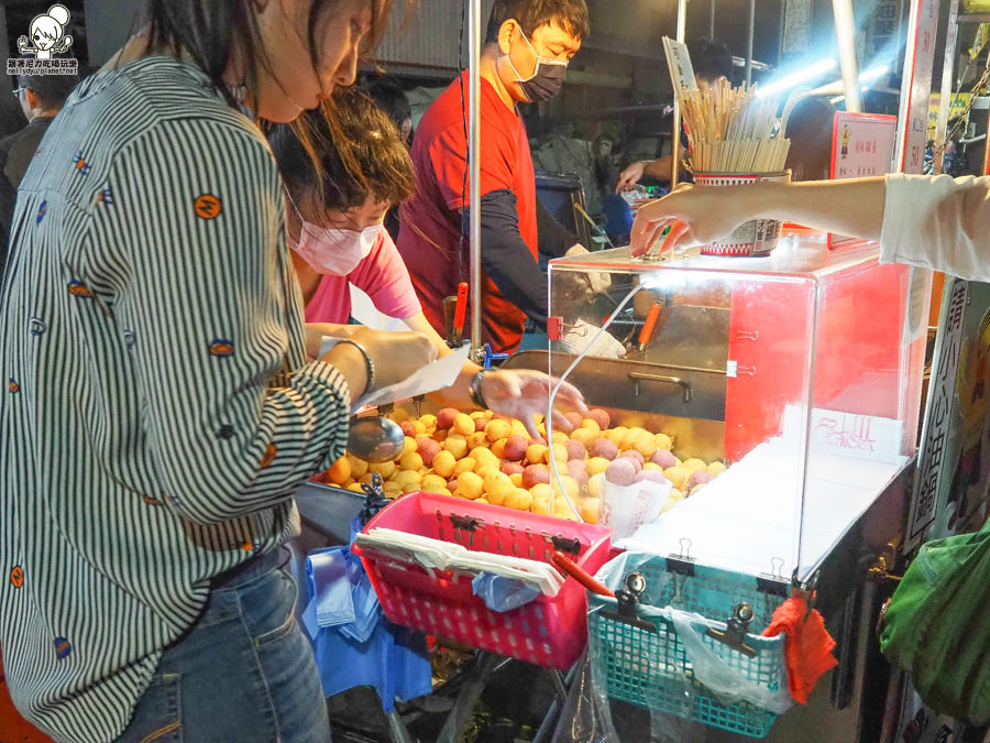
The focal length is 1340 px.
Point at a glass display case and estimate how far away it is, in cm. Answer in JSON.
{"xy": [757, 385], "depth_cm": 203.2}
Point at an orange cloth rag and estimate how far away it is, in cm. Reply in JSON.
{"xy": [802, 645], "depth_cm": 179.6}
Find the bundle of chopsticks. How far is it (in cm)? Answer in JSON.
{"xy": [732, 130], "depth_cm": 194.5}
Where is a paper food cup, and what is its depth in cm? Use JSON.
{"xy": [749, 230], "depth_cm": 197.3}
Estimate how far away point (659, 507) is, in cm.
205.0
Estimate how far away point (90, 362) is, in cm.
135.4
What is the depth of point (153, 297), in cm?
129.4
